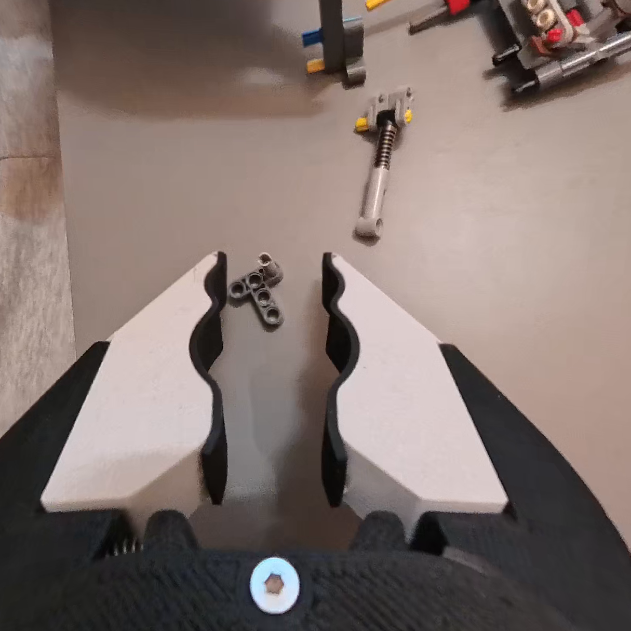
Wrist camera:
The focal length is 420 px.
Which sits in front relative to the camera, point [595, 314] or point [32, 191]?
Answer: point [595, 314]
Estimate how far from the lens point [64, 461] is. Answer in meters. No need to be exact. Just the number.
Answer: 0.06
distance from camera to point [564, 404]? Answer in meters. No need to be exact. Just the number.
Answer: 0.16
